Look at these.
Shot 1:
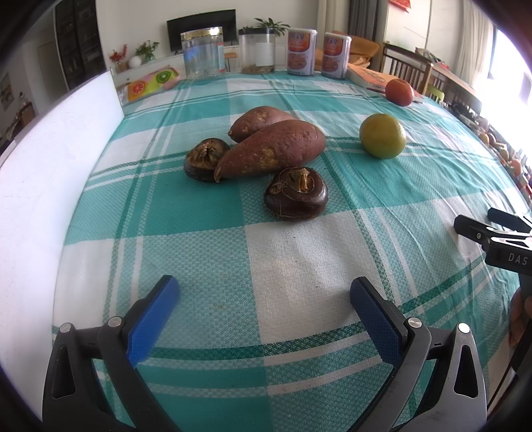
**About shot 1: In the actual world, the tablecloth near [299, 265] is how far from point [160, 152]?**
0.180 meters

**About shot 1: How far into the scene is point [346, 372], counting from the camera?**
0.078 meters

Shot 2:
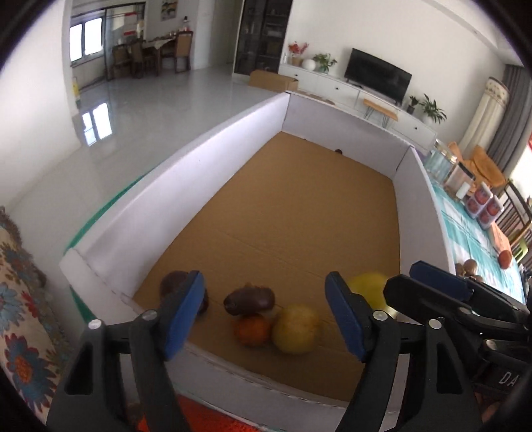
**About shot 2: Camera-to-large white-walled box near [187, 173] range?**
0.193 meters

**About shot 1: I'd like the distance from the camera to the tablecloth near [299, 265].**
0.118 meters

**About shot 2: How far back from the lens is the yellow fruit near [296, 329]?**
0.147 meters

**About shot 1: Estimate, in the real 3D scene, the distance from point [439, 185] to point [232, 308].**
0.241 meters

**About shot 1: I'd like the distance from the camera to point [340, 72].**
0.368 meters

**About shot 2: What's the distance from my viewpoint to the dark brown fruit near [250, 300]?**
0.145 meters

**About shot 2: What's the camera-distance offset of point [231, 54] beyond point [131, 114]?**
1.818 meters

